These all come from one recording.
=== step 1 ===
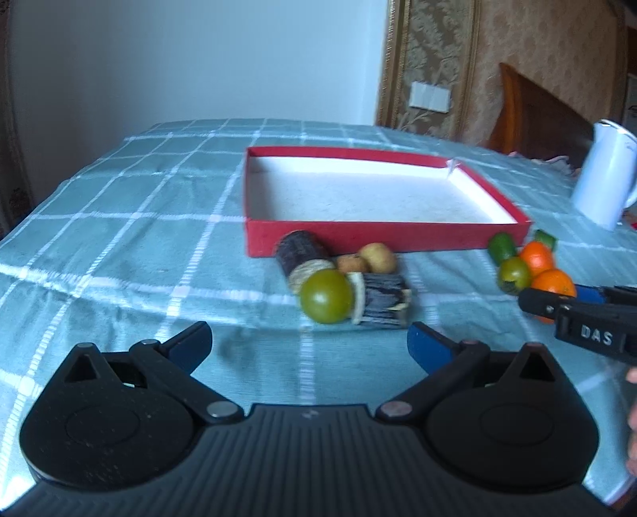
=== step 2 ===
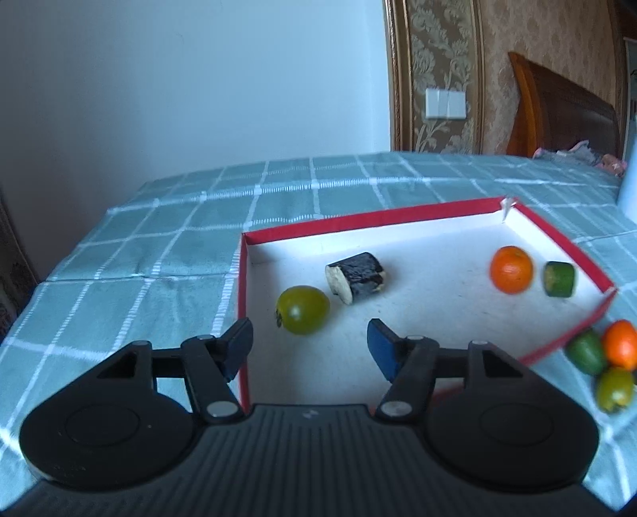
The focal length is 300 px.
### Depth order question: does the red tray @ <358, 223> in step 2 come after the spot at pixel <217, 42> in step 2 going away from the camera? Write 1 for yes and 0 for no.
0

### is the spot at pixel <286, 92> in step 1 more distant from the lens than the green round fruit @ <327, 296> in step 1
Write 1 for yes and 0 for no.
1

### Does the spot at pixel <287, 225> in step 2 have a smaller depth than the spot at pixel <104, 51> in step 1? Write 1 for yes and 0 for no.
1

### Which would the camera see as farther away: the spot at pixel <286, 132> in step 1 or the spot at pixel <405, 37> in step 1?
The spot at pixel <405, 37> in step 1

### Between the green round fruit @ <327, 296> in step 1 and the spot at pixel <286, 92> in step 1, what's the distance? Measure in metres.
Approx. 0.823 meters

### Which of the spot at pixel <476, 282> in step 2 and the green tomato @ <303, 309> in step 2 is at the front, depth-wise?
The green tomato @ <303, 309> in step 2

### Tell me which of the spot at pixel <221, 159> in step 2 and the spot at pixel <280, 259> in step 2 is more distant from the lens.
The spot at pixel <221, 159> in step 2

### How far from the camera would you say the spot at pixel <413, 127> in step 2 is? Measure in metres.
Approx. 0.768 meters

